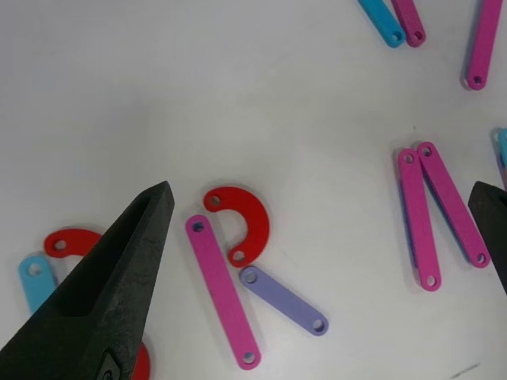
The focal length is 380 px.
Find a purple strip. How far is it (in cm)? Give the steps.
Position in the image: (284, 299)
Endpoints: (242, 270), (327, 331)
Span in the image = sqrt((327 - 242)**2 + (331 - 270)**2) = 105 px
Real span ~ 8.9 cm
Depth = focal length * real span / span in the image = 380 * 8.9 / 105 = 32.2 cm
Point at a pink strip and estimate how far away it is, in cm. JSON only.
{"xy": [222, 292], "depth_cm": 30.6}
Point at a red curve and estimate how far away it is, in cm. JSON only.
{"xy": [258, 224], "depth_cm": 32.0}
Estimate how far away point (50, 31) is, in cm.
31.0
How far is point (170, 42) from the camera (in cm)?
32.8
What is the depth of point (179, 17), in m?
0.332
